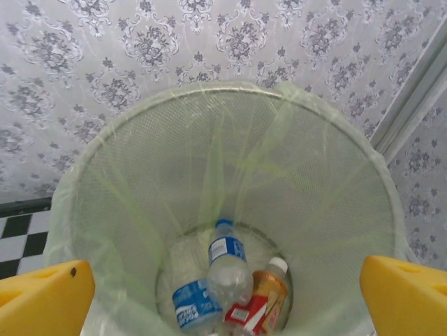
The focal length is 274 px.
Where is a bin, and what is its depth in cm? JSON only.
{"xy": [314, 182], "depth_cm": 31.4}
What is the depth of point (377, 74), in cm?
44.1
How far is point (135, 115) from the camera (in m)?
0.271
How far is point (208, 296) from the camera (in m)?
0.368
